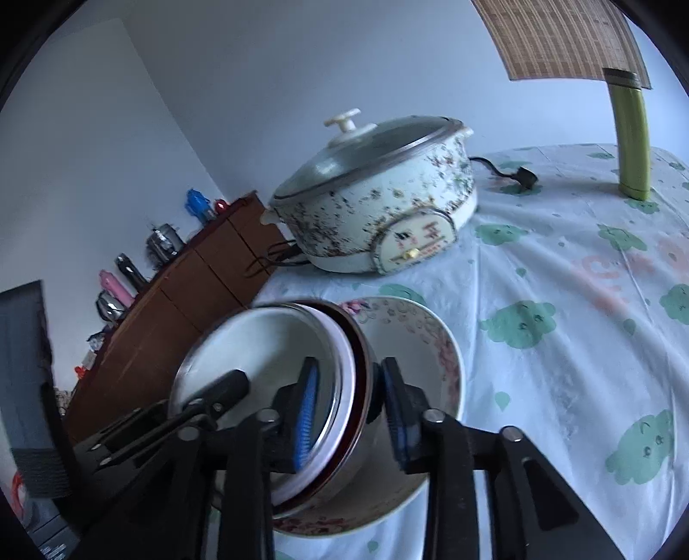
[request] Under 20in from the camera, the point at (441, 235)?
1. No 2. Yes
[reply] 2
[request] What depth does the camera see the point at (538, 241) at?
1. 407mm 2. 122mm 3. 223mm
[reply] 3
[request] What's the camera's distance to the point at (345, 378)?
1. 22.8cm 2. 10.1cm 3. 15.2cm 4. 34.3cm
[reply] 2
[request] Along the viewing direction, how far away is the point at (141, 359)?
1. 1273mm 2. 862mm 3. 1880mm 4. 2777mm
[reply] 1
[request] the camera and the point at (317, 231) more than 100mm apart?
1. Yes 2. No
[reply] 1
